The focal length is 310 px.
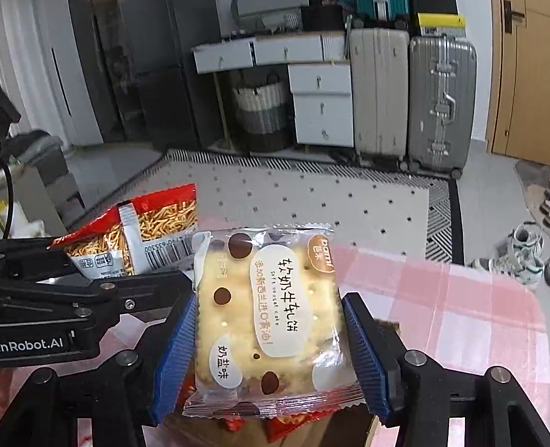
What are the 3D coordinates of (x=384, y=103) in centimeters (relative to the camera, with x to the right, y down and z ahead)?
(60.8, -66.2, 152.6)

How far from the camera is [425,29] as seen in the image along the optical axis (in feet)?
4.178

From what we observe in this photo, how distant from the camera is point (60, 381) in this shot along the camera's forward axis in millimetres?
58

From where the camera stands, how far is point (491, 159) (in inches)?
67.95

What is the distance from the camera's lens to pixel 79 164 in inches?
105.62

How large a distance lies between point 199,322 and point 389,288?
37.4 centimetres

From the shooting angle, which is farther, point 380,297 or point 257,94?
point 257,94

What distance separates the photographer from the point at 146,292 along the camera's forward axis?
5.19 inches

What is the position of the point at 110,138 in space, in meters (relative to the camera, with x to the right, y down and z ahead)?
(-1.790, -0.928, 2.893)

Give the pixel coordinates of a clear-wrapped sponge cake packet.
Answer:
(271, 313)

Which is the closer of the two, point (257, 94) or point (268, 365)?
point (268, 365)

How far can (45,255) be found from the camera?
0.112 meters

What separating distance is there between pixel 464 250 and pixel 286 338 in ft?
4.347

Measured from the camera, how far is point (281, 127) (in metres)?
2.033

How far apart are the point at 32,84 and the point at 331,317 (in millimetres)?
4015

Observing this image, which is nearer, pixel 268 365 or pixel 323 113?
pixel 268 365

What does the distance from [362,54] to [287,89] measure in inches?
24.03

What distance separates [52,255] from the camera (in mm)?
116
